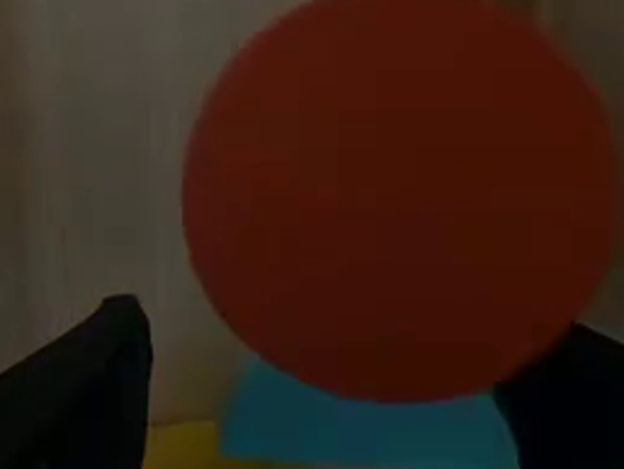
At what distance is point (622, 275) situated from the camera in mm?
118

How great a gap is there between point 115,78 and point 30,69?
0.01 m

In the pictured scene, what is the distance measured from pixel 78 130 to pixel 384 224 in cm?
7.7

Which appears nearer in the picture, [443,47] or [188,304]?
[443,47]

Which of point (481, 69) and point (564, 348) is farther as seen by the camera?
point (564, 348)

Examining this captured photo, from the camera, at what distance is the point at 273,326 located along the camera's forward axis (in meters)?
0.06

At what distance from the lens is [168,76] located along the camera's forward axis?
4.51 inches

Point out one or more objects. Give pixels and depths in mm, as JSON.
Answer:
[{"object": "red block", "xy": [401, 195], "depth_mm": 54}]

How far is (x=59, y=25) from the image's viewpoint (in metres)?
0.11

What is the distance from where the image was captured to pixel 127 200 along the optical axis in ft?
0.40

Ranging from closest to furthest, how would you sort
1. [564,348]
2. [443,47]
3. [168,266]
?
[443,47]
[564,348]
[168,266]

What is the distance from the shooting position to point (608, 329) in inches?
4.74

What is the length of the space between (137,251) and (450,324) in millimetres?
77

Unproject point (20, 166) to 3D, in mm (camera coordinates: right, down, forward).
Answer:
(-46, -11, 121)

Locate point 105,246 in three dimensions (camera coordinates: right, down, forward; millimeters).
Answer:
(-33, 2, 124)

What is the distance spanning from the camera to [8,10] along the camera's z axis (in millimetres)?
113

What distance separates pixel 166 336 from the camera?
12.8cm
